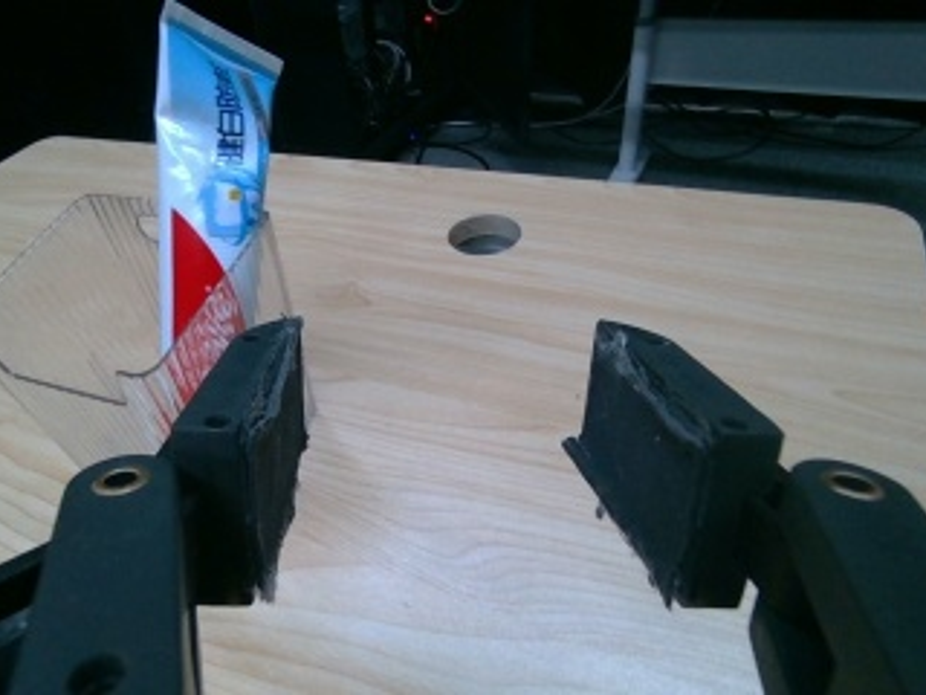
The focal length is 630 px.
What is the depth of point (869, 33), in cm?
120.7
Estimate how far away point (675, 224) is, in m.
0.40
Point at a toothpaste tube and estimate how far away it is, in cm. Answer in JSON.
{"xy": [218, 73], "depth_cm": 24.0}
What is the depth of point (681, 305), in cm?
34.8
